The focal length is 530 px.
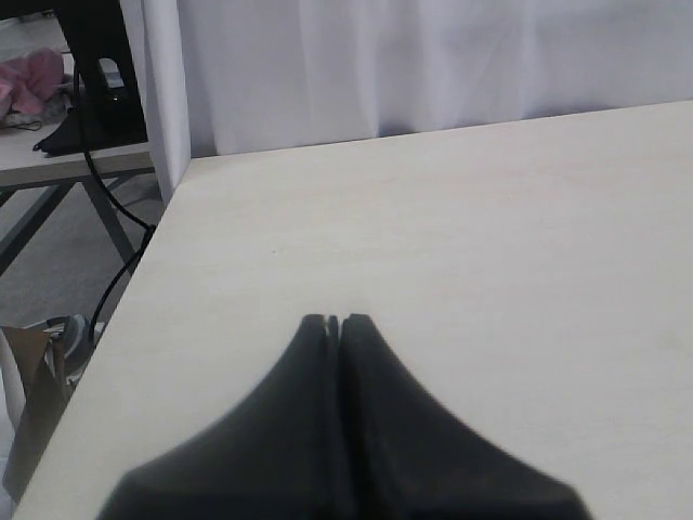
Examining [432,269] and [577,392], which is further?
[432,269]

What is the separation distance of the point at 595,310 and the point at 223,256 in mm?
316

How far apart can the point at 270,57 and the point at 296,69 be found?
3.2 centimetres

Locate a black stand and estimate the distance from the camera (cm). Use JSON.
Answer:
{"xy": [102, 98], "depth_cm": 77.4}

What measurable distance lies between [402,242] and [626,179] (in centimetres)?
23.8

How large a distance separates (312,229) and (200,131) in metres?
0.249

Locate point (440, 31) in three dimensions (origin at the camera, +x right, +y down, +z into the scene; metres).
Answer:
(0.111, -0.237, 0.624)

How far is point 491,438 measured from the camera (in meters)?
0.310

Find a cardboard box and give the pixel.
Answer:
[27, 424]

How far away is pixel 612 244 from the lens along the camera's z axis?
0.448 m

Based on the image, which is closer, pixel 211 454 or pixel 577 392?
pixel 211 454

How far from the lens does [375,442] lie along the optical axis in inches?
2.65

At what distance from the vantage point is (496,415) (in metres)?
0.323

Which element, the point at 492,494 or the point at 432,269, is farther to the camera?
the point at 432,269

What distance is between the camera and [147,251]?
1.709 ft

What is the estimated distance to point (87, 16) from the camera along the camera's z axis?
0.705 metres

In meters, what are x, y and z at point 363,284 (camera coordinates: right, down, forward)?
(0.016, 0.040, 0.441)

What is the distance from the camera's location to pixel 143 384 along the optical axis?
37.8cm

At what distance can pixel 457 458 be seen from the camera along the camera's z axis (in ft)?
0.209
